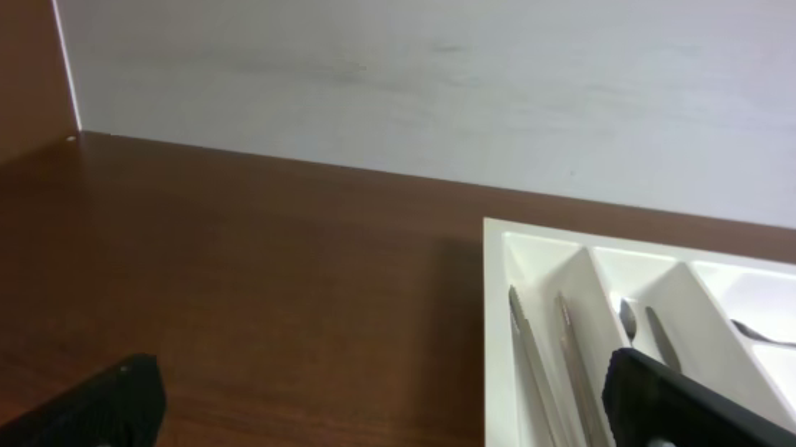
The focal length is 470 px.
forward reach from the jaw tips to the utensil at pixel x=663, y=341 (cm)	22.2
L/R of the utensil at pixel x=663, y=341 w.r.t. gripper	right
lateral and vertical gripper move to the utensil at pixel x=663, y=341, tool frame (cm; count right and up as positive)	[22.4, -19.0]
